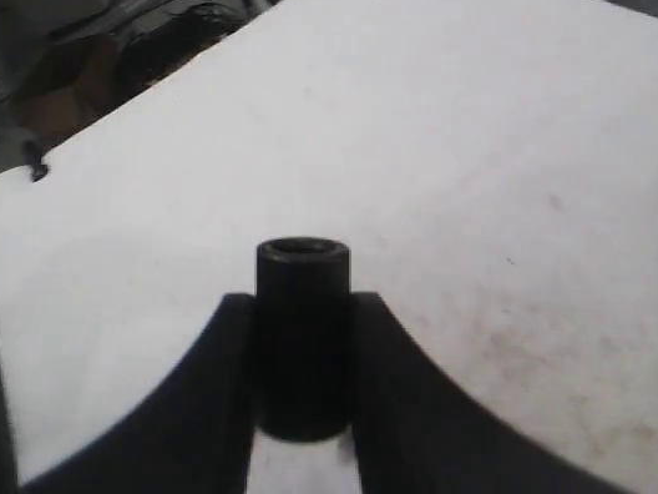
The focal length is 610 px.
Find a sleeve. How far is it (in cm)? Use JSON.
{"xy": [302, 271], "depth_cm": 10.5}
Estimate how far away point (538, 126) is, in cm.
46.3
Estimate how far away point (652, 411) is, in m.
0.30
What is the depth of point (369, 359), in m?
0.09
